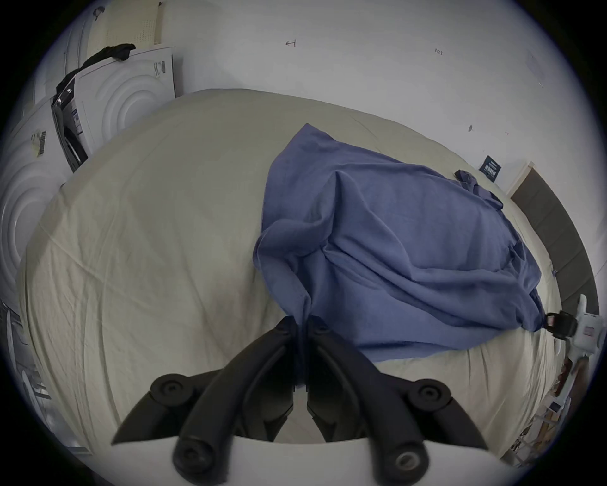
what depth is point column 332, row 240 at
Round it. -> About 16 centimeters
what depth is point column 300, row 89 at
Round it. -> About 64 centimeters
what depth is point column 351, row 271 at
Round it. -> About 15 centimeters
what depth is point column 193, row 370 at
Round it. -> About 9 centimeters
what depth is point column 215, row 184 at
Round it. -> About 19 centimeters
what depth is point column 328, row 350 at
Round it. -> About 7 centimeters
